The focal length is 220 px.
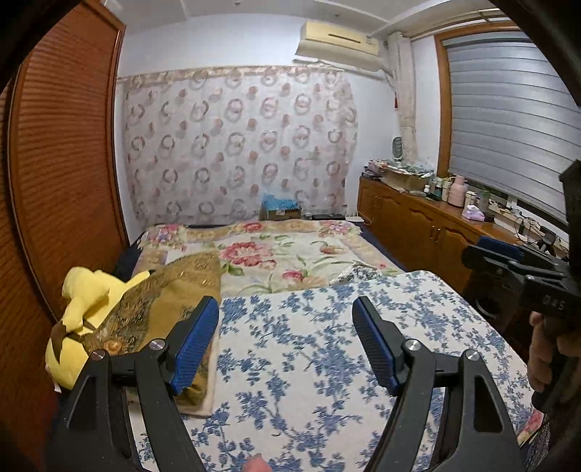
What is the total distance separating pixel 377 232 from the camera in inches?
80.16

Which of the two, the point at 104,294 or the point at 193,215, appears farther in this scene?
the point at 193,215

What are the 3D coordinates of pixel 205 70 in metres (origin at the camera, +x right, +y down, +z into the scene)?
(-0.695, -1.536, 1.439)

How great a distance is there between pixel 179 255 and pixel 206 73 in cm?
161.0

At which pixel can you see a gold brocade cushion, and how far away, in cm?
[163,301], 30.9 cm

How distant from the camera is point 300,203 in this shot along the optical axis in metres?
2.149

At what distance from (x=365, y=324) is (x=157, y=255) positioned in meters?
1.152

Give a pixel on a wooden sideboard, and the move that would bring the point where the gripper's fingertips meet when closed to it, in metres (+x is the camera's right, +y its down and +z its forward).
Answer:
(417,225), offset (0.996, -0.184, 1.354)

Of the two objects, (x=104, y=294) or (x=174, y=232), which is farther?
(x=174, y=232)

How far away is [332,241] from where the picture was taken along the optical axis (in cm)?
132.0

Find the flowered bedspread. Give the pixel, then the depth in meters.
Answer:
(290, 250), 1.187 meters

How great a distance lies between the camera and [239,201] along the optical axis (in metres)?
2.031

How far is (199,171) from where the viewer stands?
1.831 meters

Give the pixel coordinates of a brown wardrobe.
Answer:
(65, 163)

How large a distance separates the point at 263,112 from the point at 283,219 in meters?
0.984

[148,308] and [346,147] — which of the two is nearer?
[148,308]

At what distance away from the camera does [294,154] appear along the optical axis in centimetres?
196.2

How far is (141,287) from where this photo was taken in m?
0.372

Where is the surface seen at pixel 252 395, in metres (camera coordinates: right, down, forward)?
(-0.042, 0.191, 0.240)

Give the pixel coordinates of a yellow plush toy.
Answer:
(86,290)

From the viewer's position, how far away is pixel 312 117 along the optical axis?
1826mm

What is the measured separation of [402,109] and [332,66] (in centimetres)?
79.0
